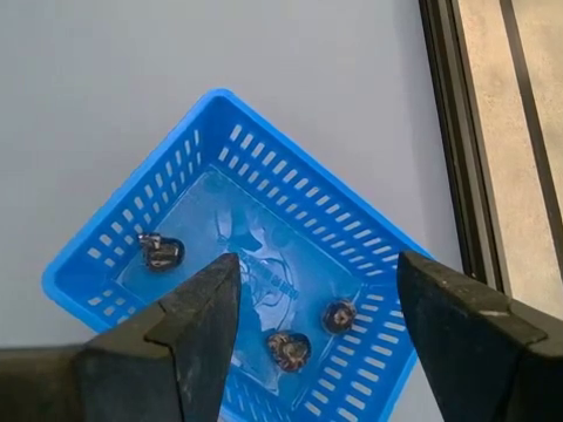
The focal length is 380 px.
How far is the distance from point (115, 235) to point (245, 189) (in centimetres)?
8.2

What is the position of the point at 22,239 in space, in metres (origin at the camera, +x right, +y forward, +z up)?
(-0.129, 0.187, -0.014)

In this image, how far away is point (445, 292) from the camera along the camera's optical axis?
3.08 inches

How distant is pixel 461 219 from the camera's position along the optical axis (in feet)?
0.879

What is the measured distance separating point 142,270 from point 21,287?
5.6 centimetres

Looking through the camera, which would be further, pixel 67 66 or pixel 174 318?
pixel 67 66

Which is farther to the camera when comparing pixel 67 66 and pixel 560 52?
pixel 560 52

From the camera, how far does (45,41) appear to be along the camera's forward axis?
20.9 centimetres

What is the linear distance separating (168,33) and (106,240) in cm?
14.2

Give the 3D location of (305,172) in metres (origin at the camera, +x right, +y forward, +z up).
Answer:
(0.012, 0.187, 0.019)

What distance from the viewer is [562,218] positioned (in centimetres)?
136.9

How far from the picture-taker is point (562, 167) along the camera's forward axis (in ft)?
4.659

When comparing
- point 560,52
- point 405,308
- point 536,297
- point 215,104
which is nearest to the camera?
point 405,308

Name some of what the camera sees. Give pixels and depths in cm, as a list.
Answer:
- blue slotted basket (199, 154): 20.0 cm

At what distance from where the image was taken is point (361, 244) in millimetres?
208

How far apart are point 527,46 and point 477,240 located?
5.328 ft

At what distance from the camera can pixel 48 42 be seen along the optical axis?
0.210 m

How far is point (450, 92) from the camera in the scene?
28.0cm
